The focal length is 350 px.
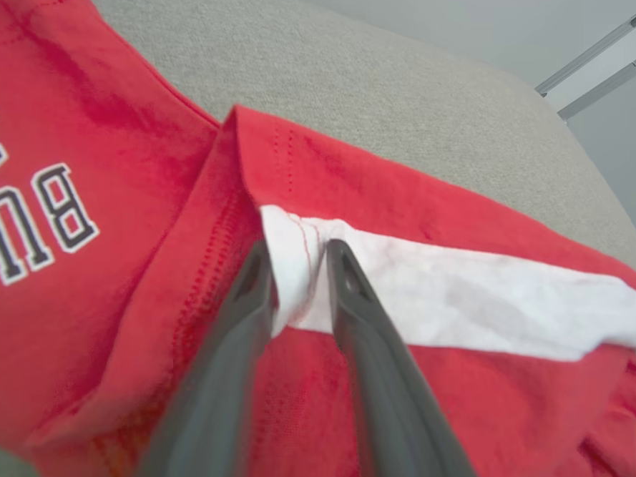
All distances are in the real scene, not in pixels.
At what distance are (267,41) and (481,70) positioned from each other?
1.030ft

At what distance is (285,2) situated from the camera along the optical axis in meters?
0.238

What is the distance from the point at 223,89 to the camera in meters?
0.162

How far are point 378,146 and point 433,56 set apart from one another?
208 mm

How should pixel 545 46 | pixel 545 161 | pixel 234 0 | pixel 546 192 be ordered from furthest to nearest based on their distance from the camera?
pixel 545 46 → pixel 545 161 → pixel 546 192 → pixel 234 0

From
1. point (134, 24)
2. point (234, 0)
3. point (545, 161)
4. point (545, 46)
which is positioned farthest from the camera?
point (545, 46)

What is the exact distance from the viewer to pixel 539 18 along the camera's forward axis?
2.215ft

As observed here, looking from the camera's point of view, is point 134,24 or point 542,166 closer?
point 134,24

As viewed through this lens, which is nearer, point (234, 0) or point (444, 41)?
point (234, 0)

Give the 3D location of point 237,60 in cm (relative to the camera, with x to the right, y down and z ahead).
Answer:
(-4.2, -9.3, 17.8)

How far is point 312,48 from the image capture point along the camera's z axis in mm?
223

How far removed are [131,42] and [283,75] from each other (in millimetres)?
77

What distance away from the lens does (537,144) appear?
371 millimetres

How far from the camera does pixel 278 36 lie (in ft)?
0.689

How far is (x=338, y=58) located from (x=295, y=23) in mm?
37

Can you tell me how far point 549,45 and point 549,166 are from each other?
60.1 centimetres

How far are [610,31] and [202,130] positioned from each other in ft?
3.349

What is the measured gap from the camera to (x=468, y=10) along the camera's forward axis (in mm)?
621

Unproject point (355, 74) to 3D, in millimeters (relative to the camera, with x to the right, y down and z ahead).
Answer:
(25, -112, 234)

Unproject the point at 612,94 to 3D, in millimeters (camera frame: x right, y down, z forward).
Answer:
(681, -334, 786)

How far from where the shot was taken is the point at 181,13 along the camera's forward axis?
0.571 feet

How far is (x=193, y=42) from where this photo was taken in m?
0.168

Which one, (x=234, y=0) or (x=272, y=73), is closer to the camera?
(x=272, y=73)
